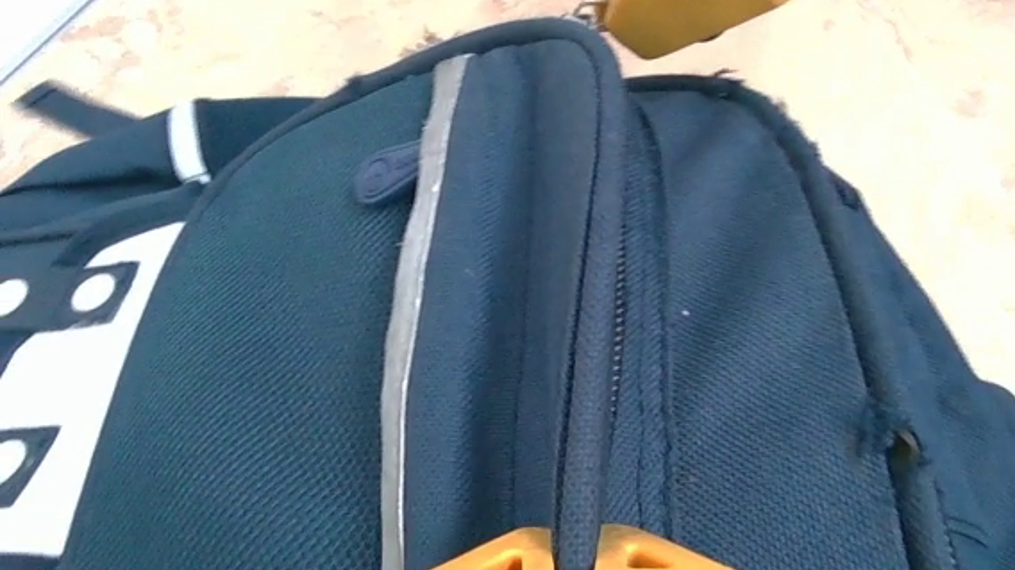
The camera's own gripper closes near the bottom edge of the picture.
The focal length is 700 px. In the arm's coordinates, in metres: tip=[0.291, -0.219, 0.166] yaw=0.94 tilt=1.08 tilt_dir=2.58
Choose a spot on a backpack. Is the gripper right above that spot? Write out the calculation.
Backpack: pixel (467, 299)
Going straight down, the gripper lands at: (580, 568)
Error right in the image ≈ -0.020 m
Error up in the image ≈ 0.047 m
Image right, in the arm's axes = (cos(yaw), sin(yaw)) = (cos(0.94), sin(0.94)) = (0.590, 0.808)
Image up, in the arm's axes = (-sin(yaw), cos(yaw)) = (-0.808, 0.590)
Move = error right × image right + error up × image up = -0.020 × (0.590, 0.808) + 0.047 × (-0.808, 0.590) = (-0.050, 0.012) m
Target = tip + move = (0.291, -0.219) + (-0.050, 0.012) = (0.241, -0.207) m
Distance to move = √((-0.050)² + 0.012²) = 0.051 m
Lined up (within 0.02 m)? 0.051 ≥ 0.02, so no
